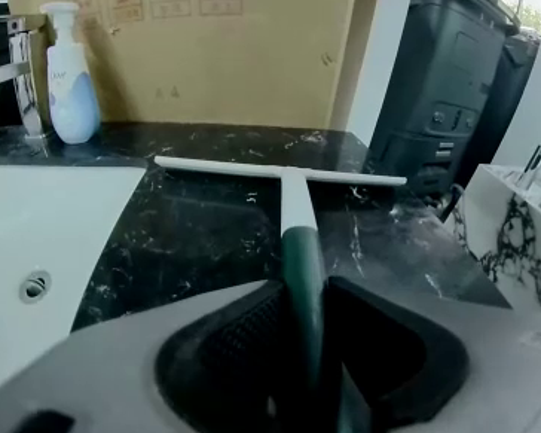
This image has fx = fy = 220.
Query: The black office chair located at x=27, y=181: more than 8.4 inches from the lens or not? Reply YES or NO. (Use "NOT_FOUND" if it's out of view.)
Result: NOT_FOUND
Query: Estimate the real-world distance between the spot at x=92, y=115 and the squeegee located at x=296, y=228. (in inches)
(Use "NOT_FOUND" if it's out of view.)
Result: 11.4 inches
